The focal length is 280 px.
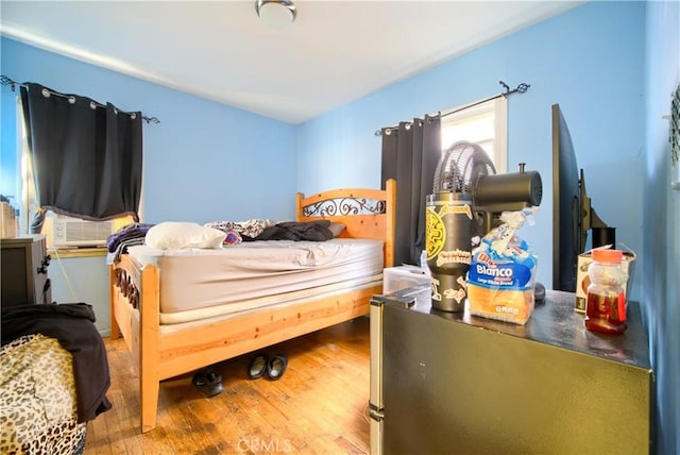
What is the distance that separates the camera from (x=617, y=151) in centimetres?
167

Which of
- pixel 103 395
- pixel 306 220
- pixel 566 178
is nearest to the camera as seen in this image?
pixel 566 178

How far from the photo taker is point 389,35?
215cm

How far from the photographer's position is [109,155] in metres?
2.48

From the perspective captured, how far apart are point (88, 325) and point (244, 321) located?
776mm

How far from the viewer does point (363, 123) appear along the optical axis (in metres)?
3.19

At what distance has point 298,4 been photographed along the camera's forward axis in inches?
72.4

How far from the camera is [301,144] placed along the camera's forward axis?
157 inches

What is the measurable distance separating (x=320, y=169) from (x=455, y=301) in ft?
10.7

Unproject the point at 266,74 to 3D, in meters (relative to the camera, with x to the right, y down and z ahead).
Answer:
(-0.71, -1.47, 2.71)

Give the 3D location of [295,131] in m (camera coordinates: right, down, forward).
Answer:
(-0.63, -1.38, 4.05)

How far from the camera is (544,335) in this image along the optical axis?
20.6 inches

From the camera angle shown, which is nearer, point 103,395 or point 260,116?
point 103,395

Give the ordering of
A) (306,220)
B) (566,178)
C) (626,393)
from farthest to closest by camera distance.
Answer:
(306,220) > (566,178) > (626,393)

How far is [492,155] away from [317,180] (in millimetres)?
2173

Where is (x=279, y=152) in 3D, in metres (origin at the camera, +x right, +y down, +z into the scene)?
(-0.83, -1.03, 3.89)

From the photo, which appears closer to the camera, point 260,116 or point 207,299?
point 207,299

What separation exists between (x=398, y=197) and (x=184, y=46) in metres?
2.20

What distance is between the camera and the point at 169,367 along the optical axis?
4.53ft

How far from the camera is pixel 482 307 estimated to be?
0.62 meters

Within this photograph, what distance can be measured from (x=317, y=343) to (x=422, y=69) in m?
2.64

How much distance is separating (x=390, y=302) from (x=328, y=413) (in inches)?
42.6

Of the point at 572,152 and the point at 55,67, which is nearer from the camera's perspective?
the point at 572,152
